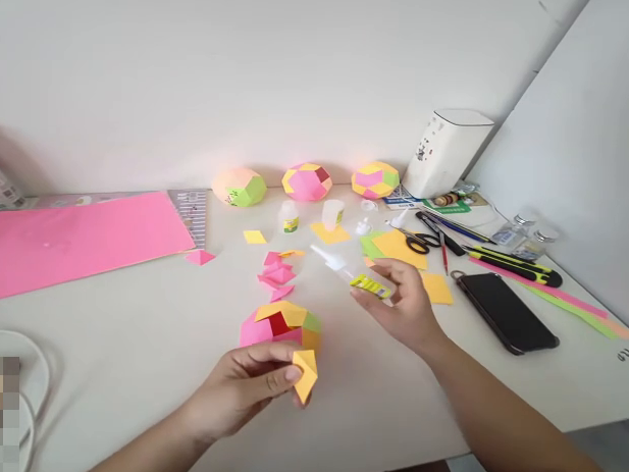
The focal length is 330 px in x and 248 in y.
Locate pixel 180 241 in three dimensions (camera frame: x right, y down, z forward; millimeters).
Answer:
(-220, 13, 530)

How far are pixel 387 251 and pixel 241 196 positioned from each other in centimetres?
28.1

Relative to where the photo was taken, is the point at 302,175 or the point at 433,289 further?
the point at 302,175

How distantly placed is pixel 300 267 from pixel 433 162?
0.366 meters

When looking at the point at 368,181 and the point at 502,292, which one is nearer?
the point at 502,292

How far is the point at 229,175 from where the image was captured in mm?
572

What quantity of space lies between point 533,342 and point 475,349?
3.27 inches

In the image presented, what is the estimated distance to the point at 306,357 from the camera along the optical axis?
0.265 metres

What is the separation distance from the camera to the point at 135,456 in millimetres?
256

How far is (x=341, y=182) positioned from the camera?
68.6 cm

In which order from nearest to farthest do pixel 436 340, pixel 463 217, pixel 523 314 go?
pixel 436 340 → pixel 523 314 → pixel 463 217

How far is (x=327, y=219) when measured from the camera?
1.892 ft

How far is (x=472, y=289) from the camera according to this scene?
48.9 cm

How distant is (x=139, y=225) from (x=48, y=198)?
23.5 cm

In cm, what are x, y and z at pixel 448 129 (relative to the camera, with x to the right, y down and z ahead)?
(22.5, -23.8, 55.2)

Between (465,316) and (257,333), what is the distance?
0.969 feet

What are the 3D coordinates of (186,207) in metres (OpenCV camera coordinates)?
(-0.239, -0.070, 0.605)

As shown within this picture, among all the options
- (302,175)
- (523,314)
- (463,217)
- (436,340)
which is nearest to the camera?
(436,340)

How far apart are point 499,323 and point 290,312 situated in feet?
0.974

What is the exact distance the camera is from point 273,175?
619 mm

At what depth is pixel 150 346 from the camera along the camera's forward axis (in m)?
0.391

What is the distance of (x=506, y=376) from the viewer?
389 millimetres

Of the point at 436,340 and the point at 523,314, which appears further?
the point at 523,314
